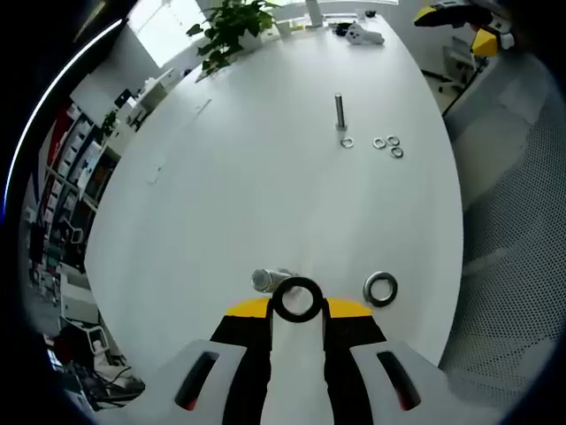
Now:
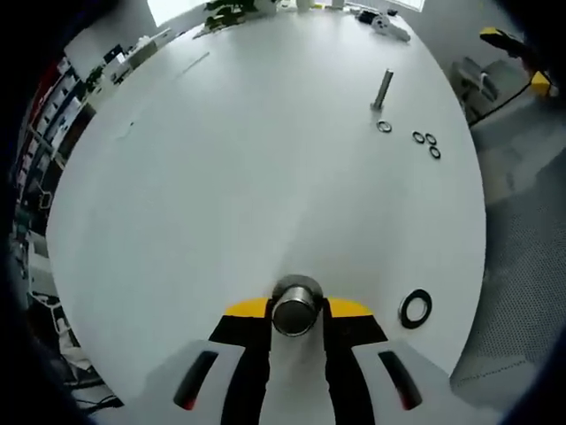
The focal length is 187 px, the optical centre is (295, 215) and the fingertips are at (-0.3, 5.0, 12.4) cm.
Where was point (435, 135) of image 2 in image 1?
[398, 135]
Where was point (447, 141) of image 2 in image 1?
[412, 136]
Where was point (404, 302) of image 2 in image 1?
[368, 283]
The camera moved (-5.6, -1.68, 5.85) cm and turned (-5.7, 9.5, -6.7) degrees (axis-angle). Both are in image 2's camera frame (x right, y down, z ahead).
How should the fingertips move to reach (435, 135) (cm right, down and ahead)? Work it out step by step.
In image 1: (398, 135)
Lens distortion: too large to triangulate
Depth by eye: about 18.0 cm
Right of the camera: about 18.6 cm
Down from the camera: about -10.7 cm
Offset = (right, down, depth) - fingertips = (18.6, -10.7, 18.0) - (-0.3, 5.0, 12.4) = (18.9, -15.7, 5.6) cm
Would closing now pinch that exact spot? no
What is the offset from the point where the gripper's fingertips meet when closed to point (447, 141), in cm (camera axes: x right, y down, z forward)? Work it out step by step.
In image 1: (412, 136)
Lens distortion: too large to triangulate
Depth by eye: about 17.7 cm
Right of the camera: about 20.9 cm
Down from the camera: about -10.2 cm
Offset = (right, down, depth) - fingertips = (20.9, -10.2, 17.7) - (-0.3, 5.0, 12.4) = (21.2, -15.2, 5.3) cm
Would closing now pinch that exact spot? no
